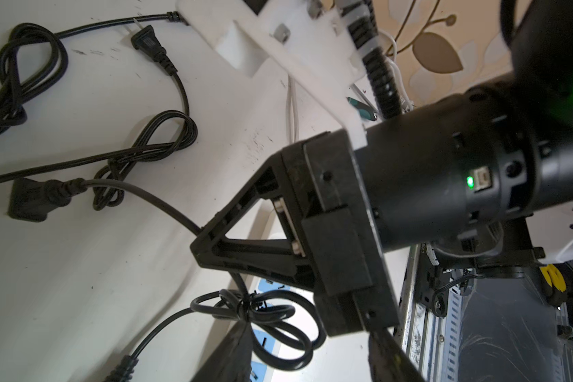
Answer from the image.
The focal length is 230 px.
fingertip distance (the black plug at pixel (44, 202))	19.9 centimeters
